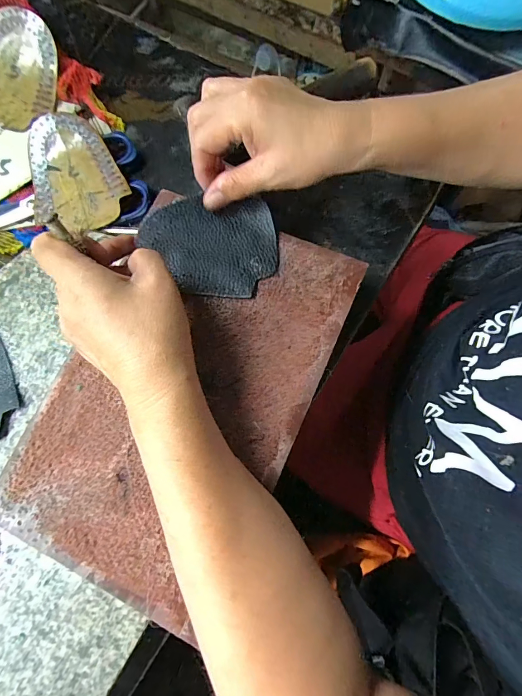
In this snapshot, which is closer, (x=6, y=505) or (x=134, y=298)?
(x=134, y=298)

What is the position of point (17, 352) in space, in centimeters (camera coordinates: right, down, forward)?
(-20.3, 0.4, 30.0)

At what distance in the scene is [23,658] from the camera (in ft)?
0.817

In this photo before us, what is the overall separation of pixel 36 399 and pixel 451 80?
666 mm

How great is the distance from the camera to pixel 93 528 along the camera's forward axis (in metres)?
0.244

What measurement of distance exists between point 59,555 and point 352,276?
11.13 inches

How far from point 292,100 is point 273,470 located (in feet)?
0.797

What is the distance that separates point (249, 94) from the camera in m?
0.228

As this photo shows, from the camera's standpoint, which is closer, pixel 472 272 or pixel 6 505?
pixel 6 505

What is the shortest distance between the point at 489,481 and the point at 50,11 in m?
0.605

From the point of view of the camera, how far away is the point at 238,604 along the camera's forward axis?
0.178 meters

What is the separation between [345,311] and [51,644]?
0.311 m

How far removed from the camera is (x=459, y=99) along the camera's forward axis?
0.253m

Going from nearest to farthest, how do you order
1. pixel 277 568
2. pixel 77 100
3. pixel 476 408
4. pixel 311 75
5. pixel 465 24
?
pixel 277 568 < pixel 476 408 < pixel 77 100 < pixel 465 24 < pixel 311 75

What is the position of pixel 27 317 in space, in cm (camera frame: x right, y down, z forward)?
(-20.0, -2.6, 30.8)

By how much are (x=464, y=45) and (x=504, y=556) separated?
0.618m

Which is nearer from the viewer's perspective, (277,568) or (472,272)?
(277,568)

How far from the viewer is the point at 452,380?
28.3 centimetres

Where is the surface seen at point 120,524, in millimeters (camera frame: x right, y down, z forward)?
(-95, 119, 243)

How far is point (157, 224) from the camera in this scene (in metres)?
0.277

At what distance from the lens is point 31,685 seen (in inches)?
9.62

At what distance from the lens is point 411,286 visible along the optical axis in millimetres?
513

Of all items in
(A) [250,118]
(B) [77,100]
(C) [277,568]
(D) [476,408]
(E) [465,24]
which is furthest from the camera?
(E) [465,24]
